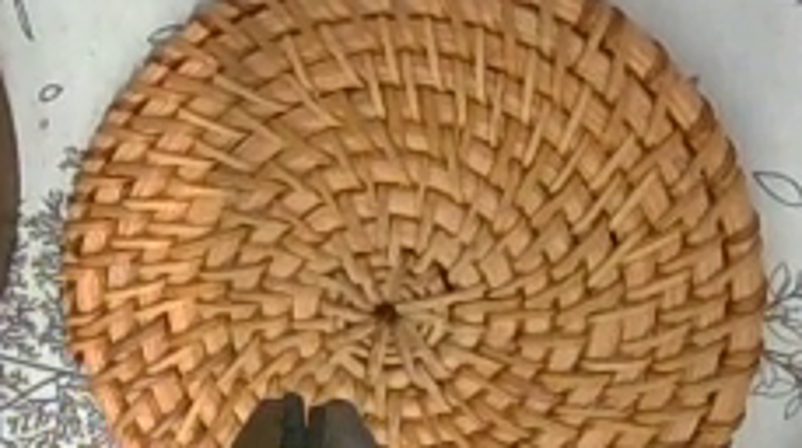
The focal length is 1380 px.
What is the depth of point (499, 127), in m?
0.20
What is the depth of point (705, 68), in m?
0.20
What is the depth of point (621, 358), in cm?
20.3
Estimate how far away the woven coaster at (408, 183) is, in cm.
20.7
